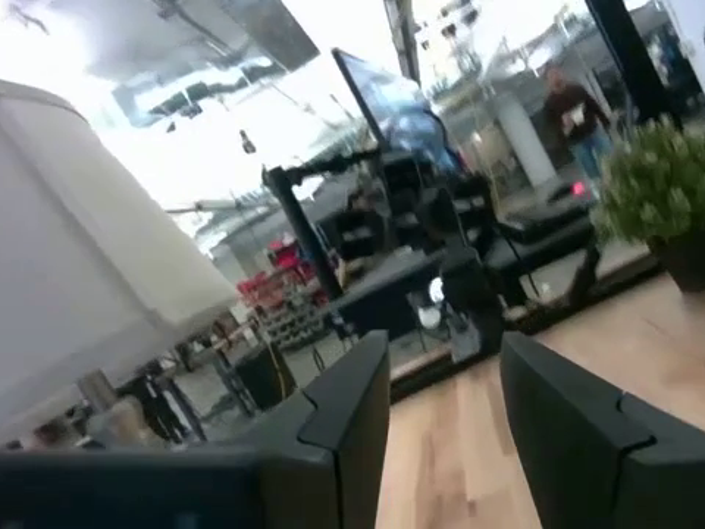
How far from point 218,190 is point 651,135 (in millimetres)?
4879

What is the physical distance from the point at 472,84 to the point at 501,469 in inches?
201.24

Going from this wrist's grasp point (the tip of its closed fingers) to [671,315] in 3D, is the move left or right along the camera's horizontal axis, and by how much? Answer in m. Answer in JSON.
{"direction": "right", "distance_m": 0.368}

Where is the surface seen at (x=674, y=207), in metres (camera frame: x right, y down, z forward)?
(0.380, -0.067, 0.521)

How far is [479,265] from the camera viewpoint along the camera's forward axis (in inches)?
29.22

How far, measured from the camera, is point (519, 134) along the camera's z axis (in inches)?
193.33

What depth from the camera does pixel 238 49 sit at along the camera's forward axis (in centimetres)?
472.4

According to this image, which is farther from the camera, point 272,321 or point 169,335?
point 272,321

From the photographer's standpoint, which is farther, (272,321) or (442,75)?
(442,75)

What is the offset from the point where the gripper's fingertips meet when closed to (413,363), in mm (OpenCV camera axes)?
(88, 157, 736)

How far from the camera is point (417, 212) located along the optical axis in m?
0.713

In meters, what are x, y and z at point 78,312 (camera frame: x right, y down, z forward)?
(-0.161, 0.028, 0.299)

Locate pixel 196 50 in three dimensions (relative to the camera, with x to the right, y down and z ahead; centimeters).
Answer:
(-143.2, -197.5, 456.9)

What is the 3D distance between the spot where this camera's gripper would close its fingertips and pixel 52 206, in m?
0.290

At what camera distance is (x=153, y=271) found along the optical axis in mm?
338

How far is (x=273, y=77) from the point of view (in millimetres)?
4940

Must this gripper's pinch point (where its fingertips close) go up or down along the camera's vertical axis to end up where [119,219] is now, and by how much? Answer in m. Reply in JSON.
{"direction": "up", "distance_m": 0.050}

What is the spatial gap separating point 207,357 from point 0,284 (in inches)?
178.25

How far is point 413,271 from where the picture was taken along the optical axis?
1.203m

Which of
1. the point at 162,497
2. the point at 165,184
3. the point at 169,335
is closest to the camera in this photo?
the point at 162,497

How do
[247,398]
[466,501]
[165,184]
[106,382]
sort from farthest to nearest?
[165,184] > [247,398] > [466,501] > [106,382]

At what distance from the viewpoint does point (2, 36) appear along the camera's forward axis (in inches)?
143.69

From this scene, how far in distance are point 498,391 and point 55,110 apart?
0.552 m

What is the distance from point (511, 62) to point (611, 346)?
16.164 ft

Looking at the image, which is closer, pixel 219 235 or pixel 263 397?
pixel 263 397

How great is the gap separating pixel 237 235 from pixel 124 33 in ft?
6.671

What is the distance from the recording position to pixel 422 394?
0.742 meters
